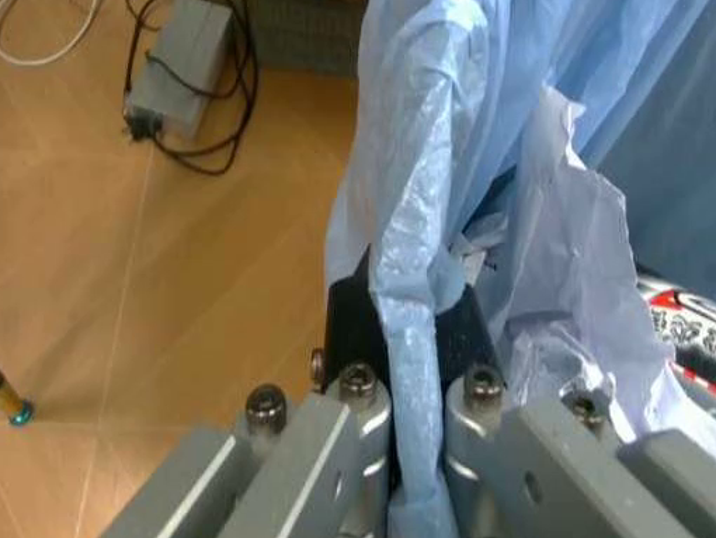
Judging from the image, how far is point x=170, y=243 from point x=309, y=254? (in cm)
About 26.4 cm

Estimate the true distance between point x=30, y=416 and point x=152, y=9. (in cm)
About 71.3 cm

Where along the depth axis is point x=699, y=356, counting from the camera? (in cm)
About 15.0 cm

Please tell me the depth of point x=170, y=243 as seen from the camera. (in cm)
About 86.6 cm

